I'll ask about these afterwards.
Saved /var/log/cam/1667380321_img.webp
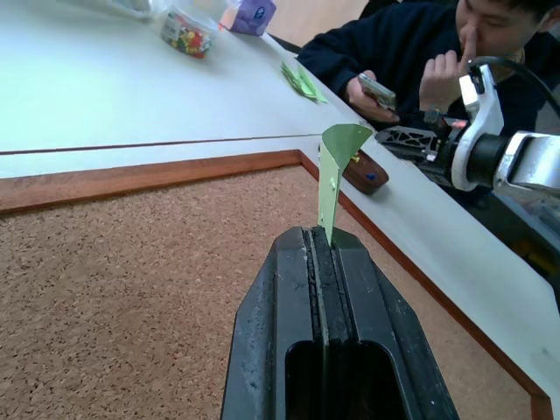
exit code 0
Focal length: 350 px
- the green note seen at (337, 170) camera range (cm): 9
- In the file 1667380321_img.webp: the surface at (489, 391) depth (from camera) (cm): 24
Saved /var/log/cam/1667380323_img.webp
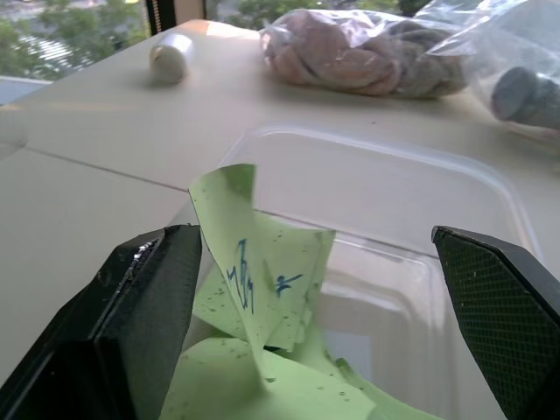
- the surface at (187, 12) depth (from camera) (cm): 73
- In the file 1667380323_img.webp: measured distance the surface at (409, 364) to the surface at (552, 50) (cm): 30
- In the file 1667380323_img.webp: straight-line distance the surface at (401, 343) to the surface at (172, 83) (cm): 36
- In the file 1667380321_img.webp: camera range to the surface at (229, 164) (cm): 26
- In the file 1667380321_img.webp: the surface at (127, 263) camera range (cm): 16
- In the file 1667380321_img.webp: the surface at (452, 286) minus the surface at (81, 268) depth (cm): 19
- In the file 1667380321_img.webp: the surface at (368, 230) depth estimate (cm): 32
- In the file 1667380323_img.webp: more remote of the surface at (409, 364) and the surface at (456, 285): surface at (409, 364)
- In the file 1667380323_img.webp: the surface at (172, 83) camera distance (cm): 39
